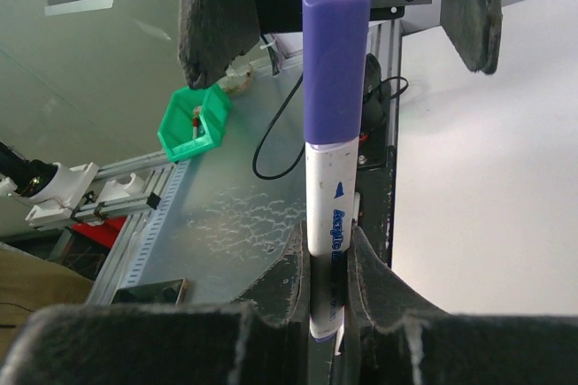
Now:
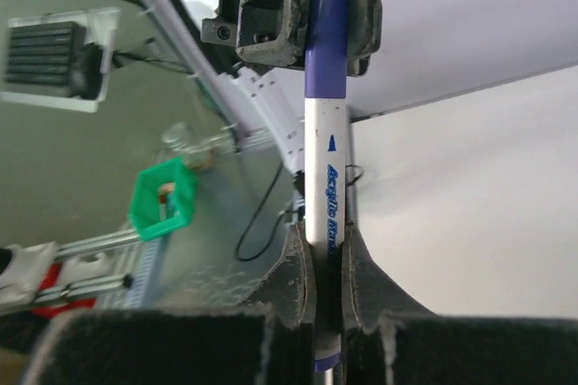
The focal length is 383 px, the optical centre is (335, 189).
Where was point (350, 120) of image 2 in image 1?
[401, 37]
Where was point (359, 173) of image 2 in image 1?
[405, 86]
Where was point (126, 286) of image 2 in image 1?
[151, 205]
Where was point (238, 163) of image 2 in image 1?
[275, 86]
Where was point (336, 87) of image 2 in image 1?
moved
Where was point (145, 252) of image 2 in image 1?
[174, 174]
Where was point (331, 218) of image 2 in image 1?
moved
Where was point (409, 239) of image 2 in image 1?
[458, 159]
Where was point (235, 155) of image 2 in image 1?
[273, 77]
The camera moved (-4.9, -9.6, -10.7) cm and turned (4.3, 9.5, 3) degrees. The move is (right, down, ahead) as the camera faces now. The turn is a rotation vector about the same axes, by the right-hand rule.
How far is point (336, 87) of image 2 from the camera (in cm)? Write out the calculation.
Same point in image 1: it moved, so can't triangulate
Estimated depth ≈ 11.0 cm
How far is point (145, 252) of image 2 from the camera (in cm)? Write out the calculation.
Same point in image 1: (174, 174)
Lens distortion: small
Corrected for the turn = (174, 174) rotated by (-4.3, -9.5, -3) degrees = (93, 214)
Disparity in x = 93 − 145 = -52 px
Pixels from centre = 93 − 335 = -242 px
Depth = (focal length × move right − pixels from centre × move ahead) / disparity = (383 × (-4.9) − (-242) × (-10.7)) / (-52) = (-1876.7 − 2589.4) / (-52) = -4466.1 / (-52) = 85.9 cm
